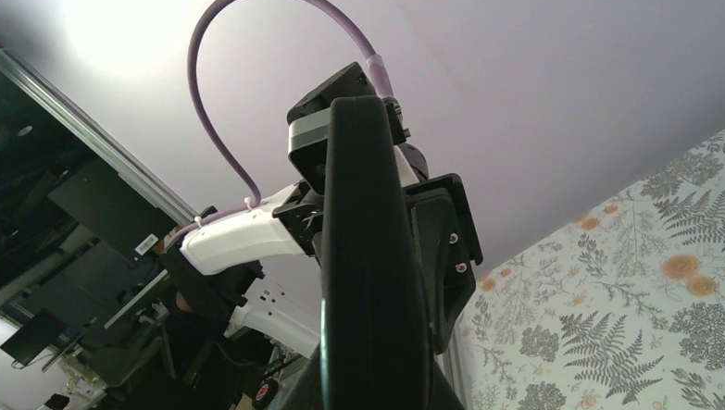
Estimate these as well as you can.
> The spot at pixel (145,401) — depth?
136.8 cm.
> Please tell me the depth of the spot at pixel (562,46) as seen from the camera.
63.5 cm.
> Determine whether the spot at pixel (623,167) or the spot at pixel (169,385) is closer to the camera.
The spot at pixel (623,167).
